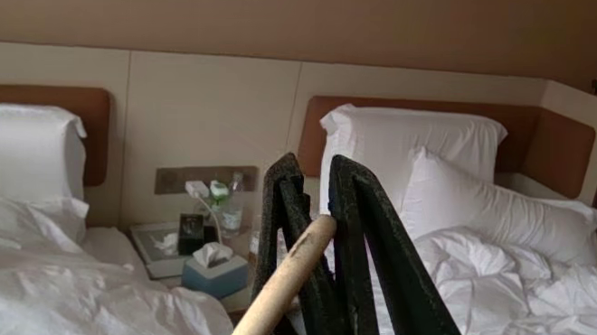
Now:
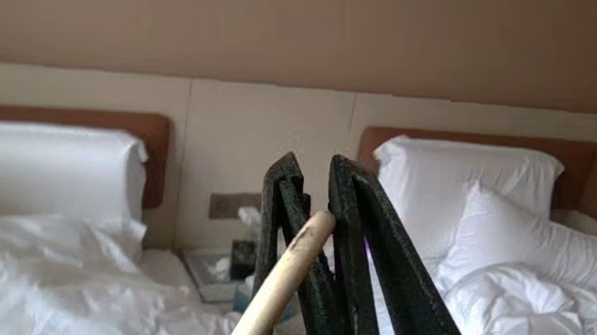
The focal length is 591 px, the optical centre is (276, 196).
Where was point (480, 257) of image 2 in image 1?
[426, 223]
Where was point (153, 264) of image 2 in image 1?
[97, 242]
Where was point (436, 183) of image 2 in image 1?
[382, 151]
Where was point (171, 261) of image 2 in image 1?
[117, 238]
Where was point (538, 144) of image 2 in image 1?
[482, 109]
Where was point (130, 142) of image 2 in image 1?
[67, 118]
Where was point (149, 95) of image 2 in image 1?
[86, 69]
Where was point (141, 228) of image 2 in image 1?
[83, 207]
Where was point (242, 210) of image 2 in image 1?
[189, 184]
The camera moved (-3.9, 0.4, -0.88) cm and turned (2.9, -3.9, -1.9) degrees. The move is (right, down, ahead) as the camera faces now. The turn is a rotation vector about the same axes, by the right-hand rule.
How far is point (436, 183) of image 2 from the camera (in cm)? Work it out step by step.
Match in image 1: (382, 151)
Lens distortion: small
Corrected for the turn = (382, 151) rotated by (-2.9, 3.9, 1.9) degrees = (425, 185)
Disparity in x = 425 − 436 = -11 px
Pixels from centre = 425 − 276 = 149 px
Depth = (focal length × move right − pixels from centre × move ahead) ÷ disparity = (591 × (-3.9) − 149 × (-0.88)) ÷ (-11) = (-2304.9 − (-131.12)) ÷ (-11) = -2173.78 ÷ (-11) = 197.6 cm
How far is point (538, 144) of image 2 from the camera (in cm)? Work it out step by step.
Match in image 1: (482, 109)
Lens distortion: small
Corrected for the turn = (482, 109) rotated by (-2.9, 3.9, 1.9) degrees = (529, 145)
Disparity in x = 529 − 538 = -9 px, too small to triangulate
Depth ≈ 222.6 cm
